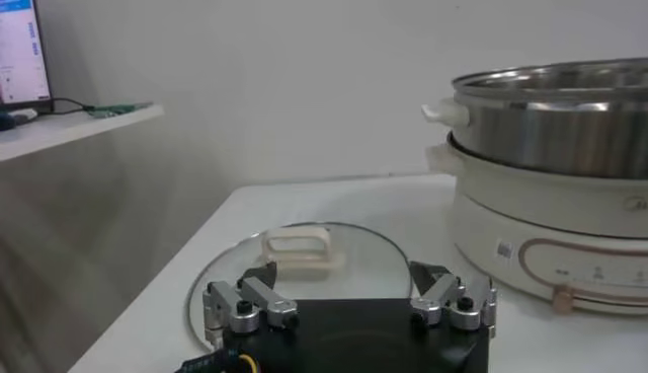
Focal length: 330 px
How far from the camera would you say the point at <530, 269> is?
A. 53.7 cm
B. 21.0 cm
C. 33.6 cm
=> C.
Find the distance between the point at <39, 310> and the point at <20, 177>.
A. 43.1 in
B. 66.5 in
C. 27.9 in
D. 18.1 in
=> D.
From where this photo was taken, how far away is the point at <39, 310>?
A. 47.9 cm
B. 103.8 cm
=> B.
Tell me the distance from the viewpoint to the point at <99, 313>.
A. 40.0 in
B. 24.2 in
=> A.
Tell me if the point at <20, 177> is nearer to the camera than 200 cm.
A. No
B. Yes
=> B.
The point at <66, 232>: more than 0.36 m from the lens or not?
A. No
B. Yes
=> B.
